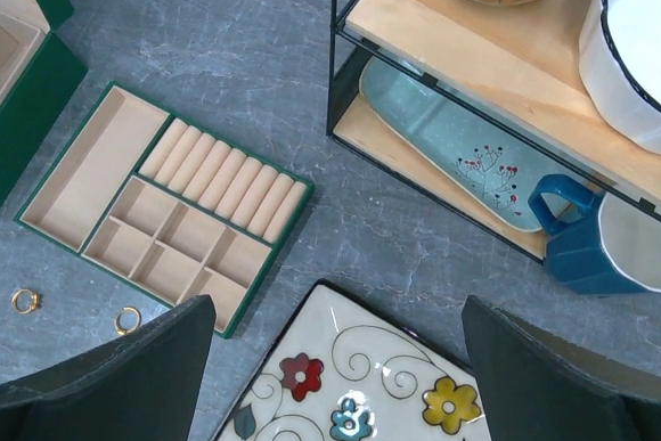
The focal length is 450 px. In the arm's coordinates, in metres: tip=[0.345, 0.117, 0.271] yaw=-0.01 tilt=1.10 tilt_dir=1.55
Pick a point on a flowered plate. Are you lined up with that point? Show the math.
Flowered plate: at (353, 421)
Spot straight below the gripper: (330, 333)
Error right in the picture ≈ 0.020 m
Error up in the picture ≈ -0.072 m
Picture right, in the arm's axes = (cos(yaw), sin(yaw)) = (cos(-0.01), sin(-0.01)) = (1.000, -0.010)
Picture up, in the arm's axes = (-sin(yaw), cos(yaw)) = (0.010, 1.000)
Move = error right × picture right + error up × picture up = 0.020 × (1.000, -0.010) + (-0.072) × (0.010, 1.000) = (0.019, -0.072) m
New position = tip + move = (0.345, 0.117) + (0.019, -0.072) = (0.364, 0.045) m
Distance to move = √(0.019² + (-0.072)²) = 0.074 m
Lined up (within 0.02 m)? 0.074 ≥ 0.02, so no
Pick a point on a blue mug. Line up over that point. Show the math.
Blue mug: at (614, 250)
Spot straight below the gripper: (330, 333)
Error right in the picture ≈ 0.186 m
Error up in the picture ≈ 0.050 m
Picture right, in the arm's axes = (cos(yaw), sin(yaw)) = (cos(-0.01), sin(-0.01)) = (1.000, -0.010)
Picture up, in the arm's axes = (-sin(yaw), cos(yaw)) = (0.010, 1.000)
Move = error right × picture right + error up × picture up = 0.186 × (1.000, -0.010) + 0.050 × (0.010, 1.000) = (0.186, 0.048) m
New position = tip + move = (0.345, 0.117) + (0.186, 0.048) = (0.531, 0.165) m
Distance to move = √(0.186² + 0.048²) = 0.192 m
Lined up before the move (within 0.02 m)? 0.192 ≥ 0.02, so no
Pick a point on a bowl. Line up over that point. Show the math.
Bowl: at (643, 90)
Spot straight below the gripper: (330, 333)
Error right in the picture ≈ 0.152 m
Error up in the picture ≈ 0.111 m
Picture right, in the arm's axes = (cos(yaw), sin(yaw)) = (cos(-0.01), sin(-0.01)) = (1.000, -0.010)
Picture up, in the arm's axes = (-sin(yaw), cos(yaw)) = (0.010, 1.000)
Move = error right × picture right + error up × picture up = 0.152 × (1.000, -0.010) + 0.111 × (0.010, 1.000) = (0.153, 0.109) m
New position = tip + move = (0.345, 0.117) + (0.153, 0.109) = (0.498, 0.226) m
Distance to move = √(0.153² + 0.109²) = 0.188 m
Lined up before the move (within 0.02 m)? 0.188 ≥ 0.02, so no
